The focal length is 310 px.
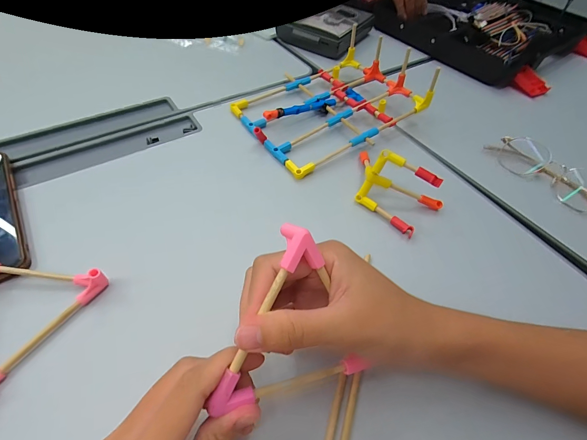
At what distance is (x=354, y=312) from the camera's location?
167 mm

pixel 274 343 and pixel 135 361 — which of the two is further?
pixel 135 361

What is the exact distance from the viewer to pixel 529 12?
64.4cm

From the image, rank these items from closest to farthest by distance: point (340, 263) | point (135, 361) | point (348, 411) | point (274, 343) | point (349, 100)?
point (274, 343) < point (340, 263) < point (348, 411) < point (135, 361) < point (349, 100)

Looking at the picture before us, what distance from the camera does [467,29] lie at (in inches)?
23.69

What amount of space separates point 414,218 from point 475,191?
9.6 cm

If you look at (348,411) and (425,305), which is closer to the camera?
(425,305)

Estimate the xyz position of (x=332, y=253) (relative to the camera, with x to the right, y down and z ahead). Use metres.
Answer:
(0.023, 0.020, 0.180)

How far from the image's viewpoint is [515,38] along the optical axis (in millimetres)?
592

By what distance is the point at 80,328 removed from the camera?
0.242 meters

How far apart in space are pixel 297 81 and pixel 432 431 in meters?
0.429

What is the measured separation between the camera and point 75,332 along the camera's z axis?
0.786 ft

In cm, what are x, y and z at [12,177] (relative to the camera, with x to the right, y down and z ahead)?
(-28.8, -4.4, 31.8)

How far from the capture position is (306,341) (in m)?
0.155

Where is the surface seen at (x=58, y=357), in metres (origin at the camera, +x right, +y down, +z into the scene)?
(-0.175, 0.102, 0.231)

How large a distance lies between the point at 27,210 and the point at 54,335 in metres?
0.136

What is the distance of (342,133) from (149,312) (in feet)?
1.001

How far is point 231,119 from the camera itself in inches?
16.03

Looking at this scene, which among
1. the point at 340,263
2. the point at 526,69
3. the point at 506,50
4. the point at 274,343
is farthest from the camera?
the point at 506,50

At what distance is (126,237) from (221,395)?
194 millimetres

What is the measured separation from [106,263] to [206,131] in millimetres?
199

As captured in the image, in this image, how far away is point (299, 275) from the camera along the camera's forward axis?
0.185m

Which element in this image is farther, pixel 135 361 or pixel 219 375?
pixel 135 361
